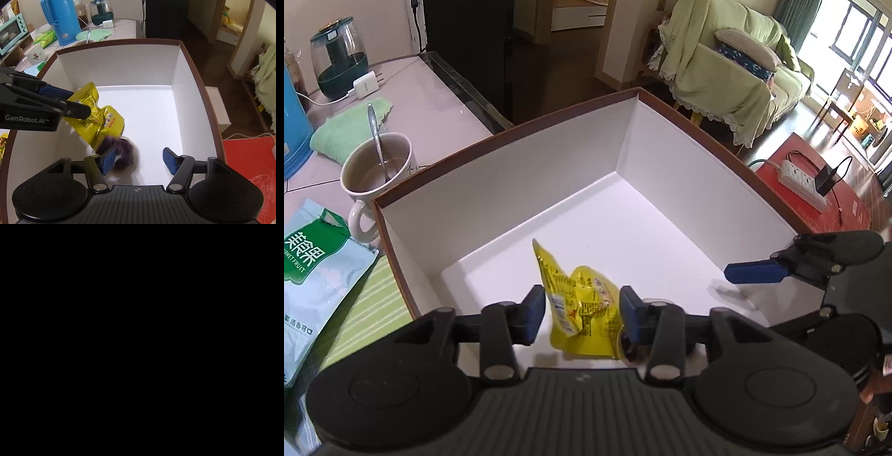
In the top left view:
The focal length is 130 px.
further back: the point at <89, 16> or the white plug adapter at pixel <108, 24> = the point at <89, 16>
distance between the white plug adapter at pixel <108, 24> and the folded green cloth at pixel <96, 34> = 147 millimeters
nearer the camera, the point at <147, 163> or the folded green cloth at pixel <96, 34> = the point at <147, 163>
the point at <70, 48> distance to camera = 194 millimeters
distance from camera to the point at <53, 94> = 147 millimeters
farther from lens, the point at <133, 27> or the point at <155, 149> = the point at <133, 27>
